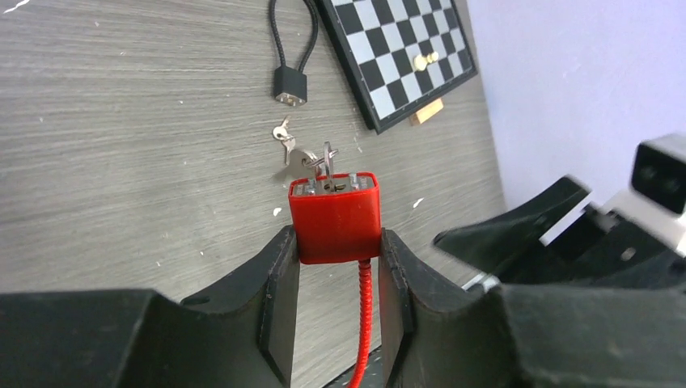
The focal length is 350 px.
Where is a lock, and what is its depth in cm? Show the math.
Pixel: (334, 200)
Edge pixels: (290, 204), (379, 201)
Size in pixels = √((379 - 290)² + (204 - 201)²) = 89 px
True size ≈ 3.4 cm
Distance from the camera = focal length · true size / size in pixels = 350 · 3.4 / 89 = 13.4 cm
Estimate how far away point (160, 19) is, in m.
0.29
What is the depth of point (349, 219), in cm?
13.2
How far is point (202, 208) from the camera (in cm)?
30.3
